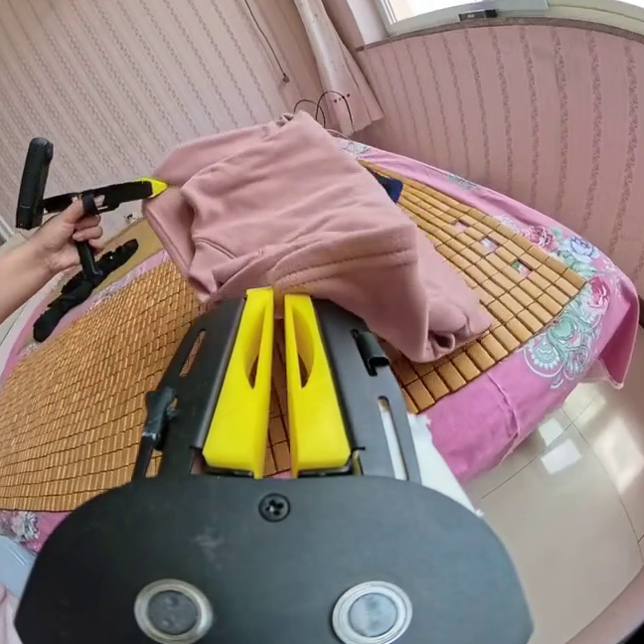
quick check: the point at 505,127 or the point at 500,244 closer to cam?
point at 500,244
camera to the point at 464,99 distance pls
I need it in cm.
83.6
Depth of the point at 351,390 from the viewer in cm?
7.8
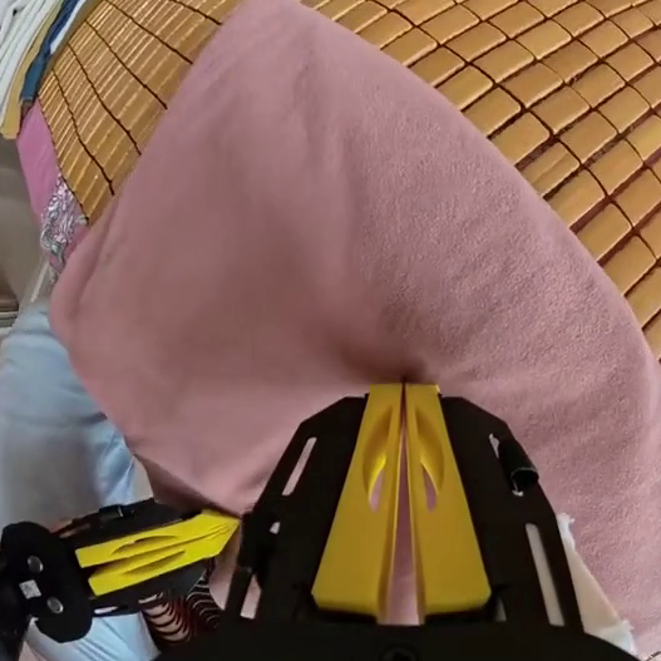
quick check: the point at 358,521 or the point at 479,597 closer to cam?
point at 479,597
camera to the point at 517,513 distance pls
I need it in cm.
6.1
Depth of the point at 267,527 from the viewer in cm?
6.9
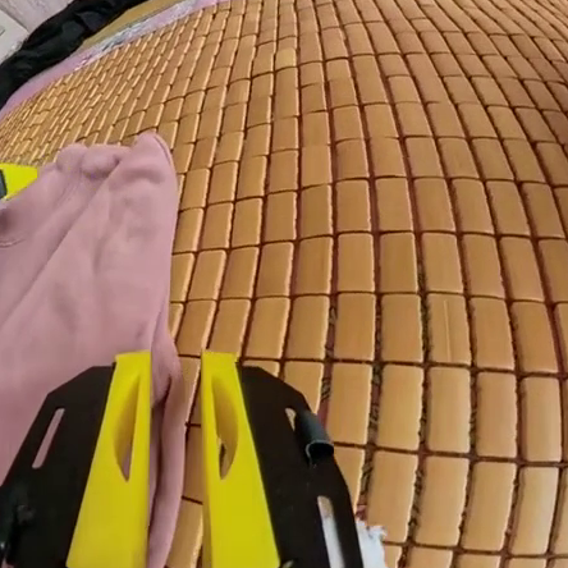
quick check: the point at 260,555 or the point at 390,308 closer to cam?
point at 260,555
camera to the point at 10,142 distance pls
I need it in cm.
45.3
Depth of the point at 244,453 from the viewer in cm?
7.6
